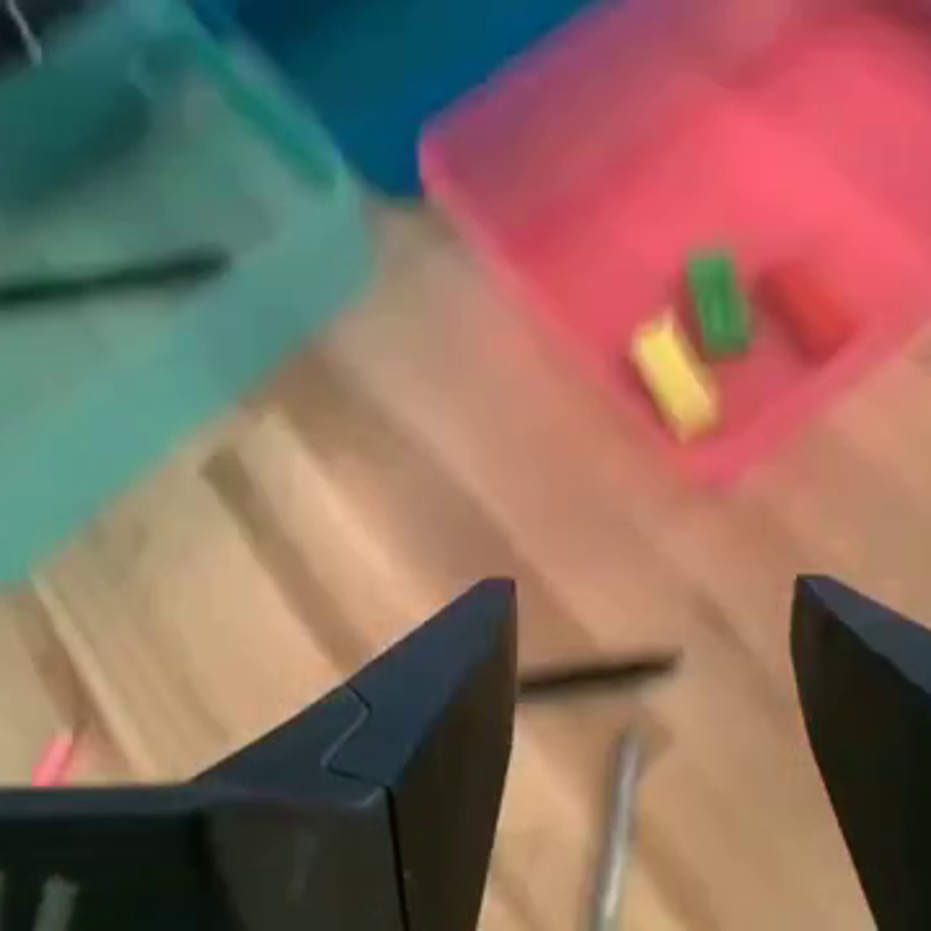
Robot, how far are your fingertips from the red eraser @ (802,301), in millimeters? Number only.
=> 282
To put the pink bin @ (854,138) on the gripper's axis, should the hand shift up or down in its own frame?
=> up
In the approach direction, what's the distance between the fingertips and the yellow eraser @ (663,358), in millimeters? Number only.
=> 260
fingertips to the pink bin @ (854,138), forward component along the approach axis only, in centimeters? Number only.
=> 33.2
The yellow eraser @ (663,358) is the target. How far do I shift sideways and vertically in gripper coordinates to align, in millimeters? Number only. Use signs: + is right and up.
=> (22, -27)
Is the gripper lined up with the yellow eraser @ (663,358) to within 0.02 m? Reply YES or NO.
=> NO
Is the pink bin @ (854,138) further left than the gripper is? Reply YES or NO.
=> NO
